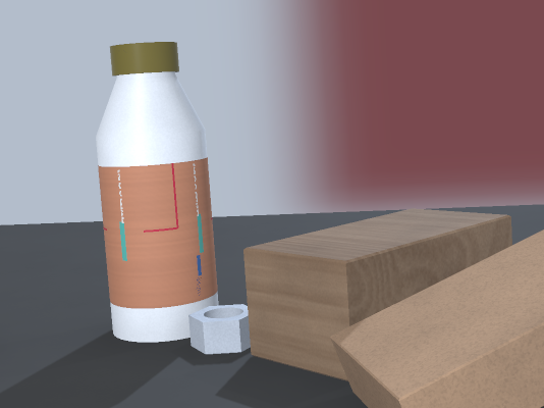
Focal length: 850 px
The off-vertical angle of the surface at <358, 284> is 0°.
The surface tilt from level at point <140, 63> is 90°.
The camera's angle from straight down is 82°.
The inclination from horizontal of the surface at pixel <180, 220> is 90°.
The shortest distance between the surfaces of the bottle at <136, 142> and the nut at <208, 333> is 7 millimetres.
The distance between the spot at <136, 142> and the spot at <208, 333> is 86 millimetres.
